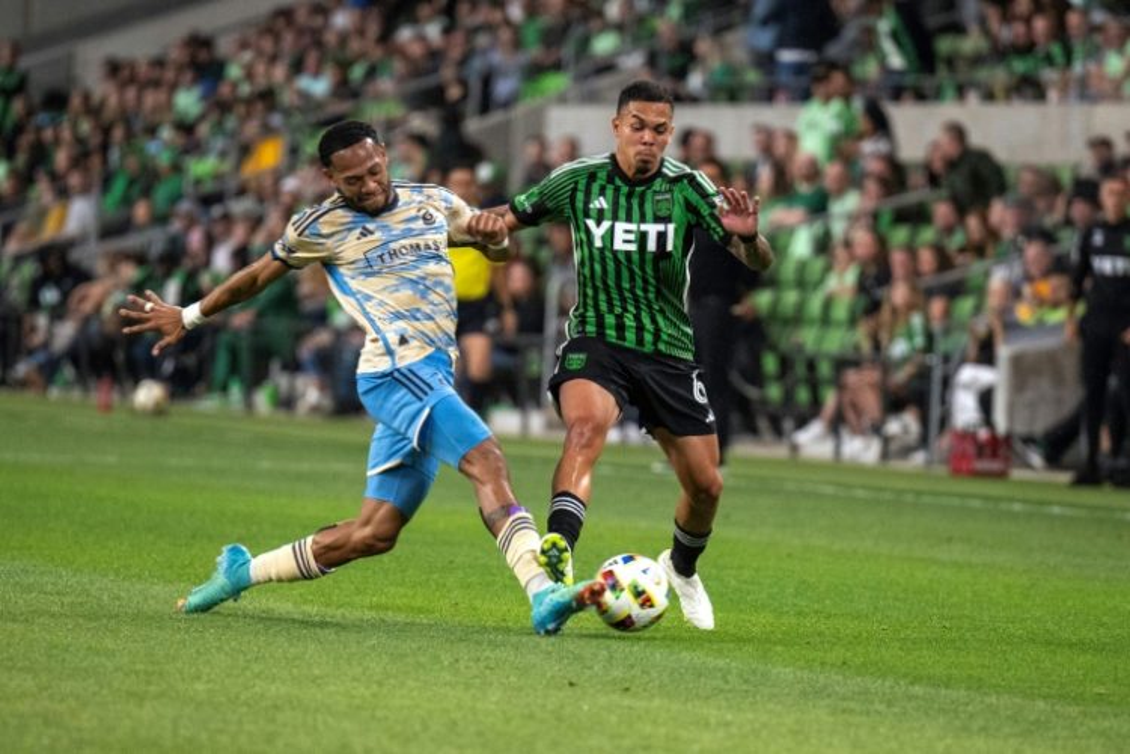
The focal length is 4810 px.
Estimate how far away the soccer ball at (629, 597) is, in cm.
1746.9
